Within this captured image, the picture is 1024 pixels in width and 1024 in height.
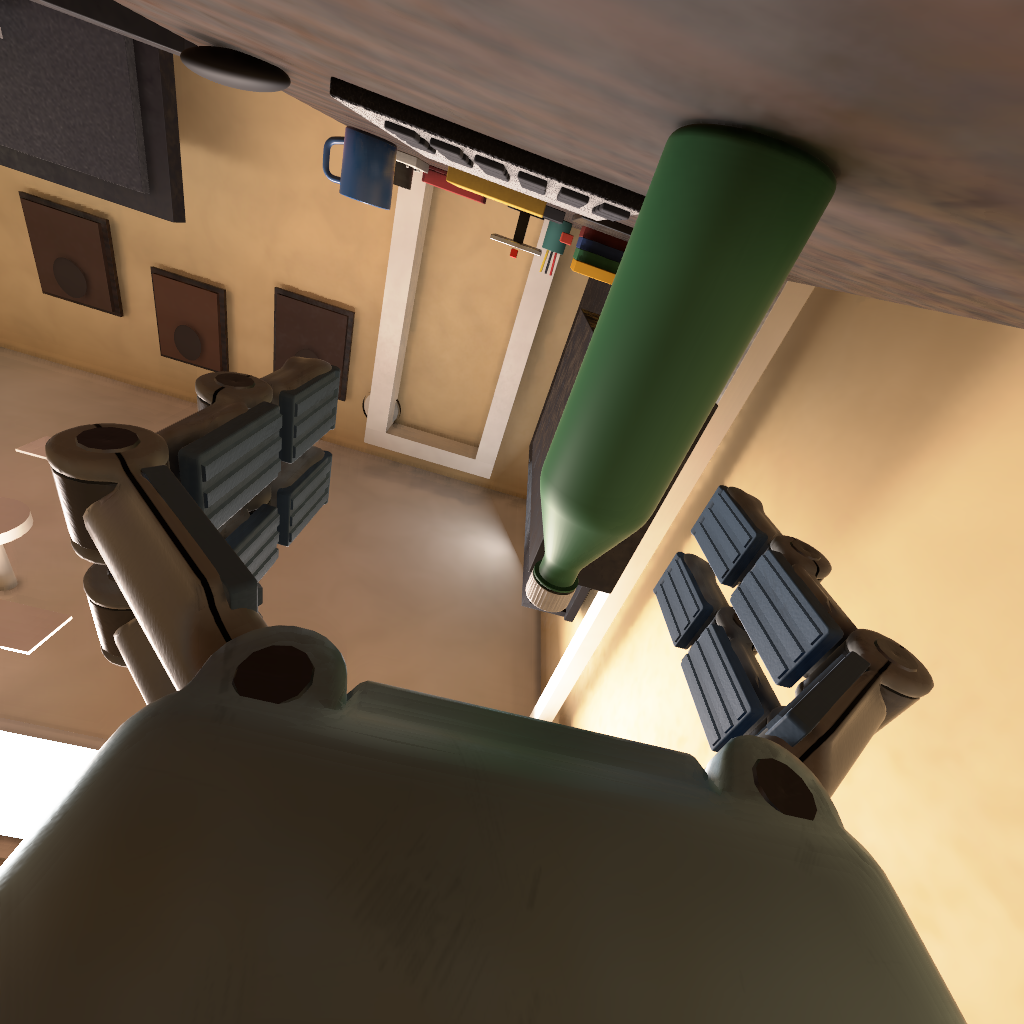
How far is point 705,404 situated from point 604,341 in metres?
0.052

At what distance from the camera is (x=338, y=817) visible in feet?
0.125

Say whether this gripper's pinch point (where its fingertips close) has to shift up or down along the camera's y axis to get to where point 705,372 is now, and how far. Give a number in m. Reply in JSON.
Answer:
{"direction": "up", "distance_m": 0.051}

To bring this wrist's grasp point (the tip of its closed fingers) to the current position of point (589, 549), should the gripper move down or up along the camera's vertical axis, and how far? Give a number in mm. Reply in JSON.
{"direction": "down", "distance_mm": 27}

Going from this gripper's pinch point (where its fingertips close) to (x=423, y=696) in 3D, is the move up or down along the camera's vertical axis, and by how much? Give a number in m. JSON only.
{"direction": "down", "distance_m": 0.029}

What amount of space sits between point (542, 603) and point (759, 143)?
23.1 cm

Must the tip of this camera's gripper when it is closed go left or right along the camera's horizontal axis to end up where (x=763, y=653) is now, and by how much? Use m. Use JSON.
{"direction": "right", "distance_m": 0.058}

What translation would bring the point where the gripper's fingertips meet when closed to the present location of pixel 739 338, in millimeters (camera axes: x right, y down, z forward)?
(90, -64, 33)

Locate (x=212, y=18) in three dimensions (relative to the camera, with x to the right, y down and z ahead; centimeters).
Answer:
(-19.1, -31.4, 28.6)

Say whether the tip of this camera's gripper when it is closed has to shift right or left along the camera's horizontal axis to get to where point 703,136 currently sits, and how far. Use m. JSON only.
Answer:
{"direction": "right", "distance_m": 0.064}

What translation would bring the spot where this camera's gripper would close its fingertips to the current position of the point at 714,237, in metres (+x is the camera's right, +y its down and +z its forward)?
(0.071, -0.092, 0.012)

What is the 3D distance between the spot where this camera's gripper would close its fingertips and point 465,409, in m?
3.467

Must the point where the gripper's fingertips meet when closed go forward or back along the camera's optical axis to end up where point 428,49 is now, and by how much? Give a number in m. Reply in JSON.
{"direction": "forward", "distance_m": 0.041}

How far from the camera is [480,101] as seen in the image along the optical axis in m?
0.248

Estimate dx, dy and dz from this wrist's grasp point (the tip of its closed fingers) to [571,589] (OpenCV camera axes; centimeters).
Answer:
(3.5, 5.5, 13.0)

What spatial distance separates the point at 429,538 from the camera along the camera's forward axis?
3.077 metres

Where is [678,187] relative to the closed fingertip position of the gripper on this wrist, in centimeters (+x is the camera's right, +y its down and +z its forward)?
(5.9, -11.1, 1.4)

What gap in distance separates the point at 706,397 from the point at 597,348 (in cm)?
5.2

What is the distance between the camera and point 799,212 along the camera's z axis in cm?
15.7

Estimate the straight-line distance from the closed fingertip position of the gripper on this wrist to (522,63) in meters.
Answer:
0.160
